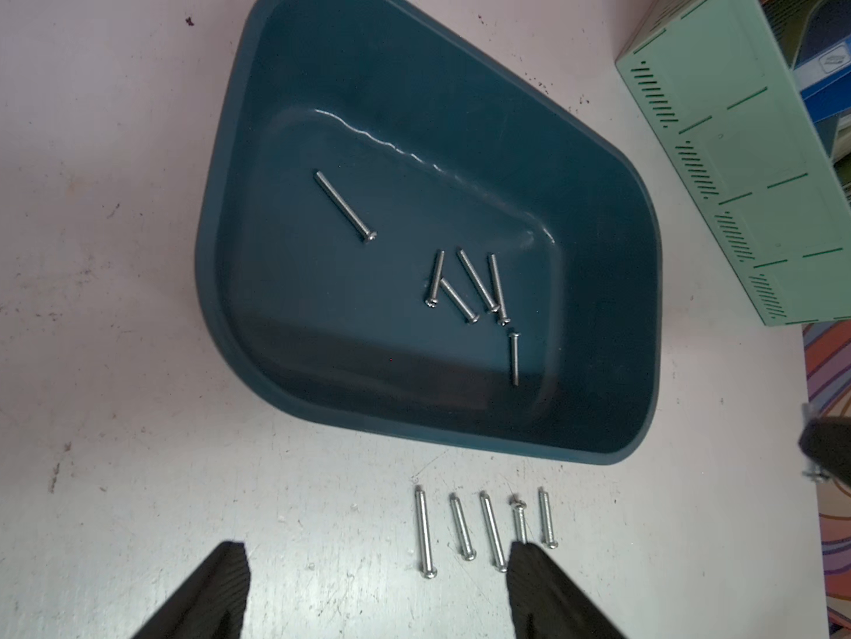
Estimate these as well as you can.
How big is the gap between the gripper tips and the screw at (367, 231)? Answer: Approx. 15.9 centimetres.
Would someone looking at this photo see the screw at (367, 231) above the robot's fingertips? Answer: Yes.
